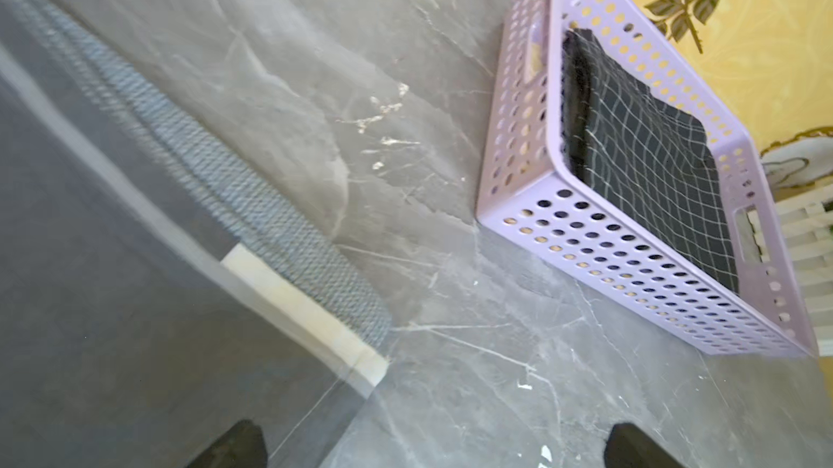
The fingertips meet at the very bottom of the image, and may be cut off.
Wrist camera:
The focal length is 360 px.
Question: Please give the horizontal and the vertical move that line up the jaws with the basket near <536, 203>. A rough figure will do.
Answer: right: 0.07m; up: 0.01m

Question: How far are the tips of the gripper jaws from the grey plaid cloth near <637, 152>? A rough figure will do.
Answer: 0.31m

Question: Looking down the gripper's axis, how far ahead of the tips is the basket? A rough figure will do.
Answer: 0.14m

